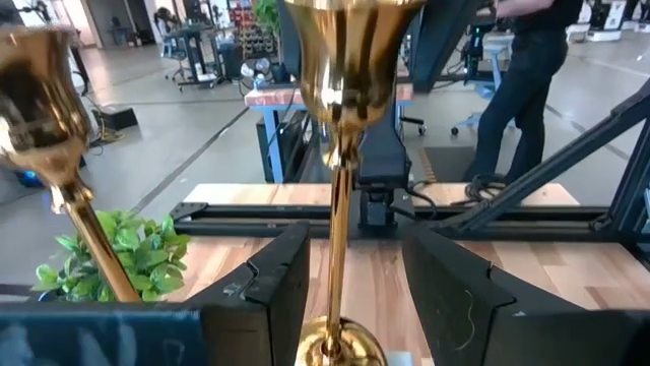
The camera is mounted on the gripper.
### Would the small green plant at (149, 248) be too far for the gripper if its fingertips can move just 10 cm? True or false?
true

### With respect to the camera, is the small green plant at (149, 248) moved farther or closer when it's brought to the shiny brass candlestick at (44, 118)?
closer

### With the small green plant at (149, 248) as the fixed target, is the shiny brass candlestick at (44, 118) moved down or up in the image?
down

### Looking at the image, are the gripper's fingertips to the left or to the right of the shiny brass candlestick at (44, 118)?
right

